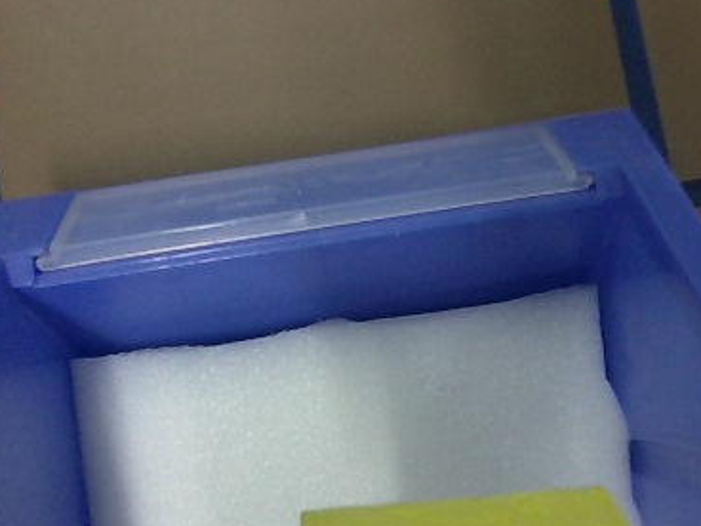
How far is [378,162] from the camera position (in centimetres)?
26.1

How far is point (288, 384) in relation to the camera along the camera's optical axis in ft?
0.92

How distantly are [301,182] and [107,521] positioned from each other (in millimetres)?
124

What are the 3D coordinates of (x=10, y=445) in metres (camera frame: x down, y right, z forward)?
(0.049, -0.090, 0.239)

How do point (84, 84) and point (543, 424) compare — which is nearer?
point (543, 424)

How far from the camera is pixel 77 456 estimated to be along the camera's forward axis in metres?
0.28

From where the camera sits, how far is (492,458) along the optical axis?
27.6 centimetres

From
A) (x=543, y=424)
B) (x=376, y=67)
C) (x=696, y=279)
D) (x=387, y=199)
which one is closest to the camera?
(x=696, y=279)

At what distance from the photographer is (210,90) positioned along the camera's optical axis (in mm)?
324

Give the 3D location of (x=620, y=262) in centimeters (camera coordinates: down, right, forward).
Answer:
(0.0, 8.0, 25.7)

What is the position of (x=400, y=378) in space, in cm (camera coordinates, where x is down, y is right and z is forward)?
(3.7, 1.6, 28.0)

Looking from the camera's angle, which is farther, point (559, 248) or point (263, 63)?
point (263, 63)

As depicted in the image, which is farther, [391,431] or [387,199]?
[391,431]

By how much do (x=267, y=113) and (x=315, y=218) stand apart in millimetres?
86

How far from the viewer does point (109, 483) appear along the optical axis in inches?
11.04

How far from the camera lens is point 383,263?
0.26m

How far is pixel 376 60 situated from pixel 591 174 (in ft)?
0.35

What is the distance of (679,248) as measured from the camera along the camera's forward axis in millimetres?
215

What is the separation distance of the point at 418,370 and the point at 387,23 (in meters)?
0.13

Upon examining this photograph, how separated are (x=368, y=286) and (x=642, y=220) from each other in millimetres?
84

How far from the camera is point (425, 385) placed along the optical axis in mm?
279

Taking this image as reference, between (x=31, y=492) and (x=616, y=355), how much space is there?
0.18 metres

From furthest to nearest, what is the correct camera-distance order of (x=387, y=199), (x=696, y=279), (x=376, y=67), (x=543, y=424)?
(x=376, y=67), (x=543, y=424), (x=387, y=199), (x=696, y=279)
